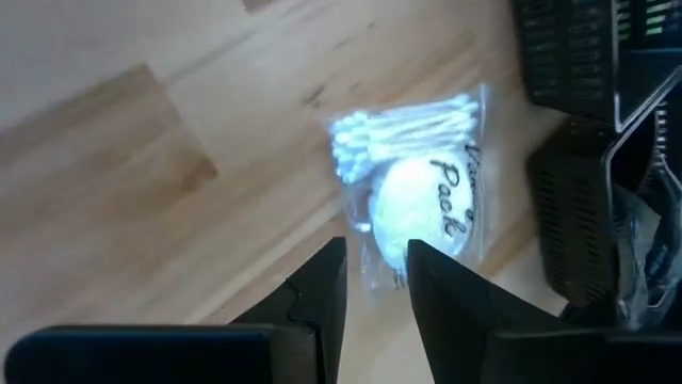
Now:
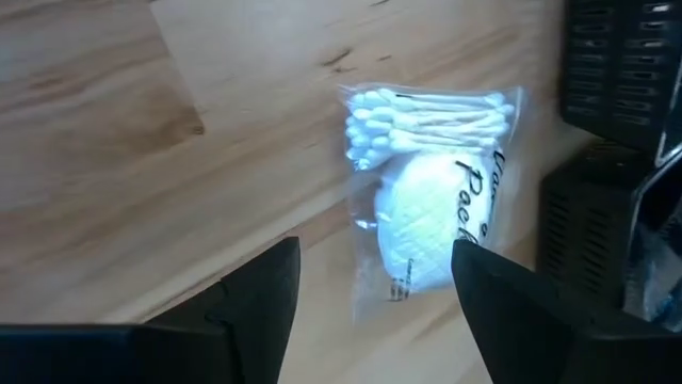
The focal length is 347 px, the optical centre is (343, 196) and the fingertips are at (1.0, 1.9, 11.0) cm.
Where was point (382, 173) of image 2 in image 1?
[371, 181]
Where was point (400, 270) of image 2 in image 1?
[398, 261]
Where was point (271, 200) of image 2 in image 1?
[281, 219]
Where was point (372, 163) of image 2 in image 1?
[357, 176]
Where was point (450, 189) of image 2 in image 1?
[429, 185]
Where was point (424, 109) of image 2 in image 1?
[396, 122]
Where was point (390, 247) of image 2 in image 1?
[386, 242]
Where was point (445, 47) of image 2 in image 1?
[409, 64]
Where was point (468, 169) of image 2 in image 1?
[442, 165]
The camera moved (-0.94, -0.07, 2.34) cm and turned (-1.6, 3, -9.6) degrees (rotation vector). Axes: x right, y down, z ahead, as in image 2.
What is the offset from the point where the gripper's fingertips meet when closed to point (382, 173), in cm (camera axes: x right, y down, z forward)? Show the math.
Same point in image 1: (371, 181)
Lens distortion: small
Without the rotation = (371, 181) rotated by (1.6, -3, 9.6) degrees = (356, 175)
Disparity in x = 356 − 382 = -26 px
Pixels from centre = 356 − 343 = 13 px
Depth = (focal length × move right − pixels from centre × move ahead) / disparity = (347 × (-0.94) − 13 × 2.34) / (-26) = (-326.18 − 30.42) / (-26) = -356.6 / (-26) = 13.7 cm
Right of the camera = (x − centre x) × depth / focal length = (382 − 343) × 13.7 / 347 = 1.5 cm
Down from the camera = (y − centre y) × depth / focal length = (173 − 196) × 13.7 / 347 = -0.9 cm
From the fingertips = (right, down, depth) − fingertips = (1.5, -0.9, 13.7) − (1.0, 1.9, 11.0) = (0.5, -2.8, 2.7) cm
Between the fingers? no
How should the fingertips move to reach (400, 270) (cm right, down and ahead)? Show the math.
Same point in image 1: (398, 261)
Lens distortion: small
Without the rotation = (398, 261) rotated by (1.6, -3, 9.6) degrees = (369, 257)
Disparity in x = 369 − 400 = -31 px
Pixels from centre = 369 − 343 = 26 px
Depth = (focal length × move right − pixels from centre × move ahead) / disparity = (347 × (-0.94) − 26 × 2.34) / (-31) = (-326.18 − 60.84) / (-31) = -387.02 / (-31) = 12.5 cm
Right of the camera = (x − centre x) × depth / focal length = (400 − 343) × 12.5 / 347 = 2.1 cm
Down from the camera = (y − centre y) × depth / focal length = (270 − 196) × 12.5 / 347 = 2.7 cm
From the fingertips = (right, down, depth) − fingertips = (2.1, 2.7, 12.5) − (1.0, 1.9, 11.0) = (1.1, 0.8, 1.5) cm
Between the fingers? maybe
